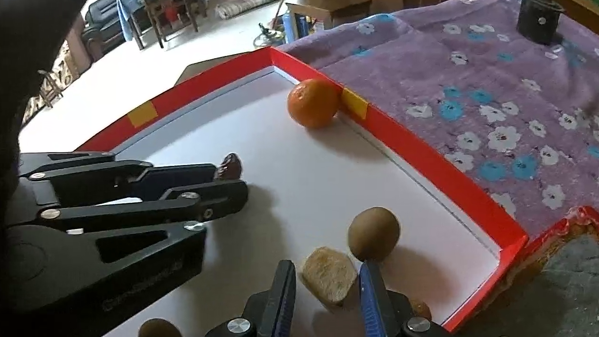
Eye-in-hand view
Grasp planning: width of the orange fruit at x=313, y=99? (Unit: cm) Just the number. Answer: 3.5
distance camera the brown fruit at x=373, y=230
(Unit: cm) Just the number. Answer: 12.5
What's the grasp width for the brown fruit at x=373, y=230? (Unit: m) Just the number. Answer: 0.022
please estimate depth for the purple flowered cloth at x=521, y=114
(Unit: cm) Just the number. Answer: 19.7
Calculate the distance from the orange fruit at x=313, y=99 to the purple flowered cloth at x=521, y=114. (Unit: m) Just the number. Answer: 0.172
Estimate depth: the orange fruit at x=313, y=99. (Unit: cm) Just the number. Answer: 18.5
